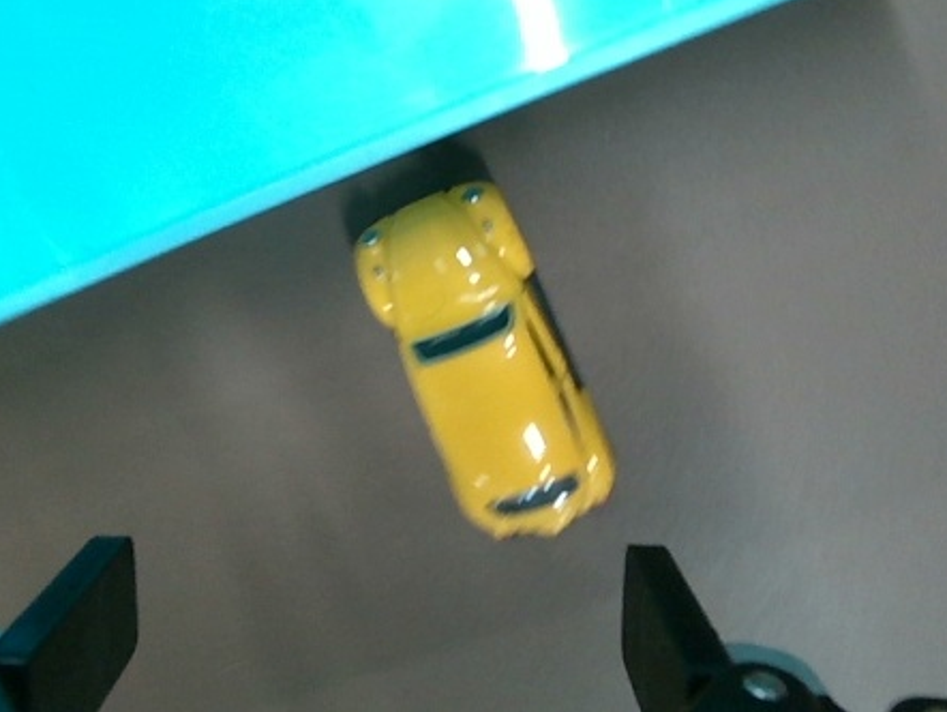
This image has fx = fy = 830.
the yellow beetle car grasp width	4.3 centimetres
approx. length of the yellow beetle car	10.2 centimetres
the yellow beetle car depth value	23.0 centimetres
